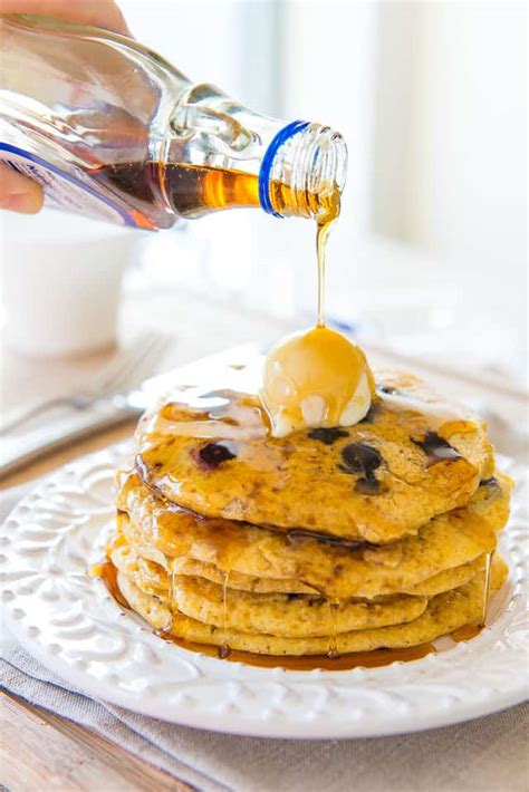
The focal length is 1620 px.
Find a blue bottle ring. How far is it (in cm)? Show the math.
Position in the image: (270, 160)
Opposite edges: (261, 205), (292, 121)
Apparent size = sqrt((292 - 261)^2 + (205 - 121)^2) = 90 px
True size ≈ 2.7 cm
Distance from the camera = focal length * true size / apparent size = 1620 * 2.7 / 90 = 48.6 cm
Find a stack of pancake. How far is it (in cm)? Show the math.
Position in the image: (309, 522)
Opposite edges: (118, 525), (507, 515)
Apparent size = sqrt((507 - 118)^2 + (525 - 515)^2) = 389 px
True size ≈ 11.6 cm
Distance from the camera = focal length * true size / apparent size = 1620 * 11.6 / 389 = 48.3 cm
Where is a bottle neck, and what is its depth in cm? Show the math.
Position in the image: (250, 160)
Opposite edges: (163, 137), (344, 182)
Apparent size = sqrt((344 - 163)^2 + (182 - 137)^2) = 187 px
True size ≈ 5.8 cm
Distance from the camera = focal length * true size / apparent size = 1620 * 5.8 / 187 = 50.2 cm
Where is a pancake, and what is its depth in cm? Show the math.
Position in the image: (305, 552)
Opposite edges: (127, 539), (489, 549)
Apparent size = sqrt((489 - 127)^2 + (549 - 539)^2) = 362 px
True size ≈ 10.7 cm
Distance from the camera = focal length * true size / apparent size = 1620 * 10.7 / 362 = 47.9 cm
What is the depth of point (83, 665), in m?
0.461
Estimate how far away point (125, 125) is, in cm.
52.1
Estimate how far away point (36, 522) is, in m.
0.550
